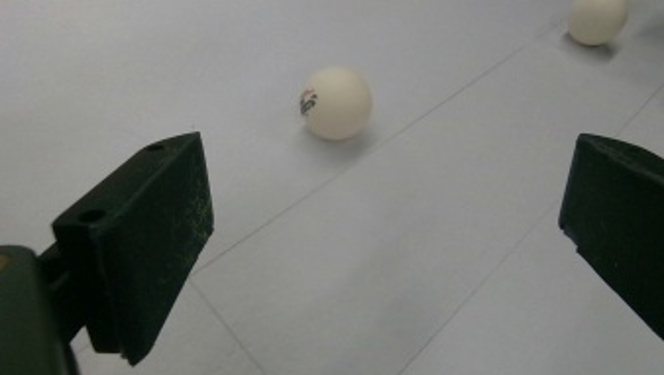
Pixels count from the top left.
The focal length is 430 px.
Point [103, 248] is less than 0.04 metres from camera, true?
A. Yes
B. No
B
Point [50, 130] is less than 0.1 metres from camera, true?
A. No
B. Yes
A
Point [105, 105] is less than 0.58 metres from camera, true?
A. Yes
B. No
A
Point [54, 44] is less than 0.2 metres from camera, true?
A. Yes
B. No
B
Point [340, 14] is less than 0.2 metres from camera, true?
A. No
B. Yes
A
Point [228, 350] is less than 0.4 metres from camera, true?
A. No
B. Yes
B
